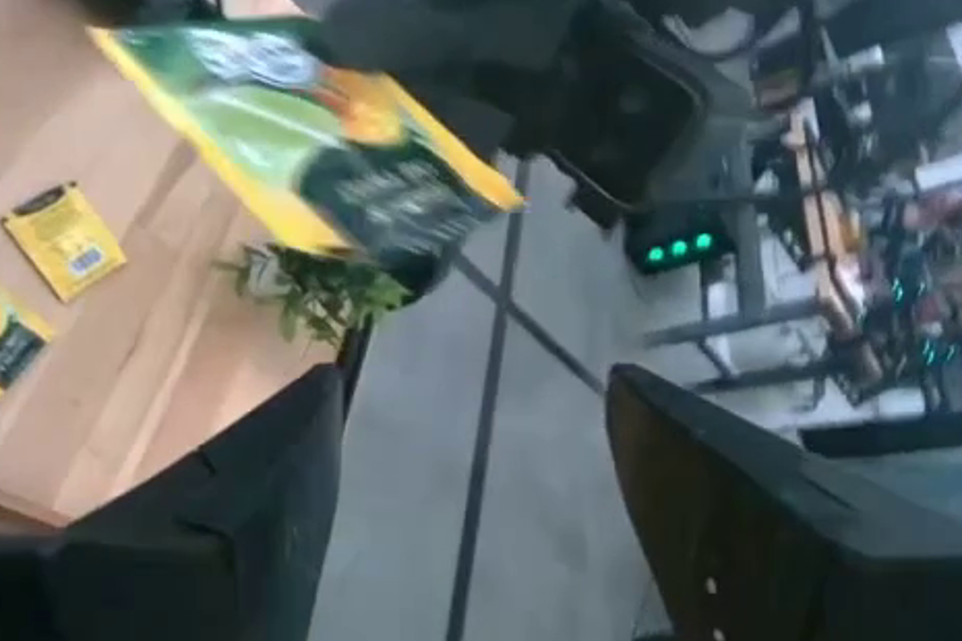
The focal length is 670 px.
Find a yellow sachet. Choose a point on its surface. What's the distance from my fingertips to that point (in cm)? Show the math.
Where the fingertips would meet: at (460, 398), depth: about 10.9 cm
Yellow sachet: at (56, 226), depth: about 50.4 cm
Ahead = object depth - fingertip depth = 50.4 - 10.9 = 39.5 cm
Right of the fingertips: about -26.6 cm
Down from the fingertips: about -6.2 cm
Total distance = sqrt(ahead^2 + right^2 + down^2) = sqrt(39.5^2 + (-26.6)^2 + (-6.2)^2) = 48.0 cm
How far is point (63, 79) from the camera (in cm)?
54.0
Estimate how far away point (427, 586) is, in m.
1.814
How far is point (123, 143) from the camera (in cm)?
56.6
